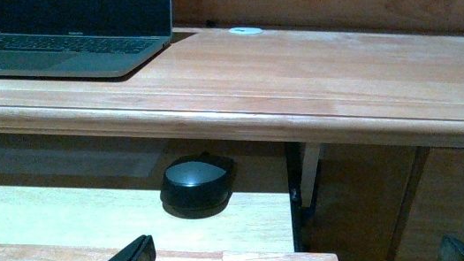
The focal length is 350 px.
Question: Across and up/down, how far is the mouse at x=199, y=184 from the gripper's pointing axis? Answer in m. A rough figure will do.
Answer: left 0.06m / down 0.09m

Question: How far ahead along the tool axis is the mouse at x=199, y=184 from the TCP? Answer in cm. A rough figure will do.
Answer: 17cm

